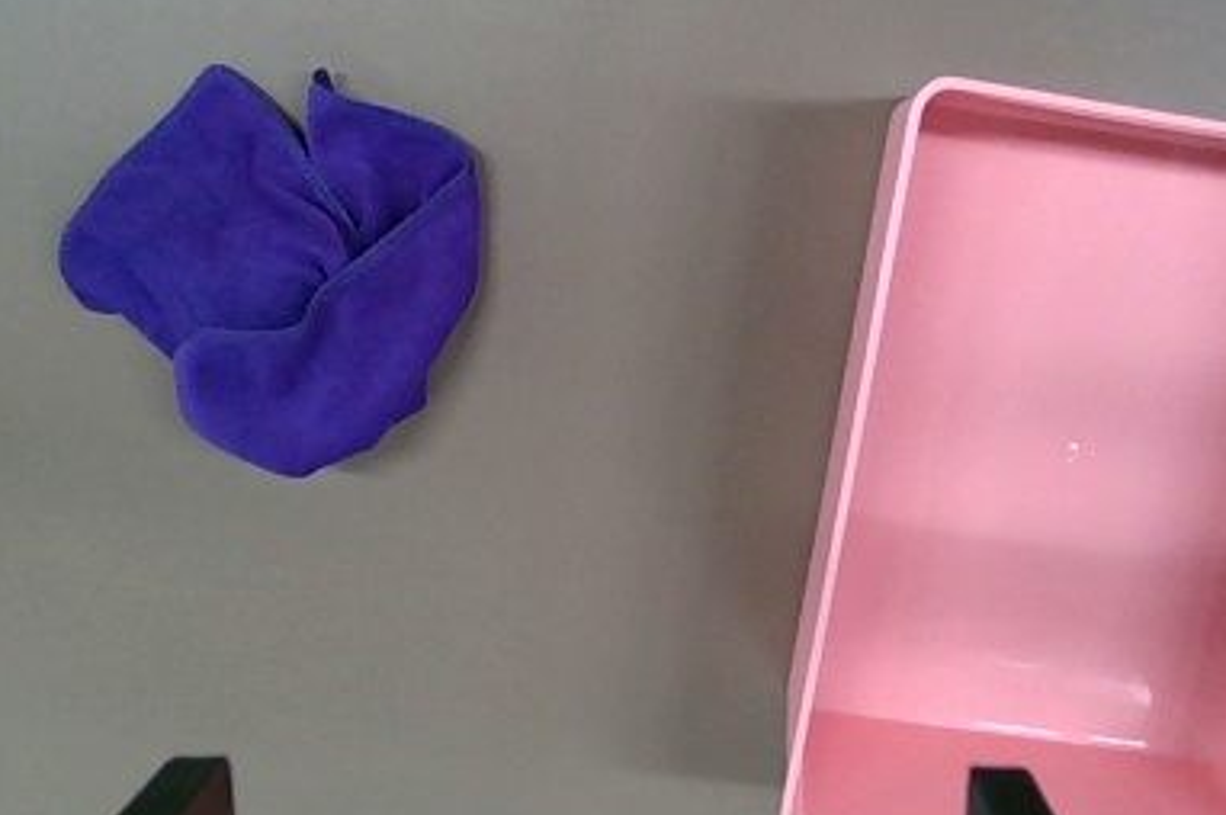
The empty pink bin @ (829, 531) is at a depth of 51.3 cm.
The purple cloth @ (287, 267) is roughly 16.6 cm across.
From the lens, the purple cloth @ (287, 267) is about 54.5 cm away.
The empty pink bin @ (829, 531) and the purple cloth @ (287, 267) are 26.1 cm apart.
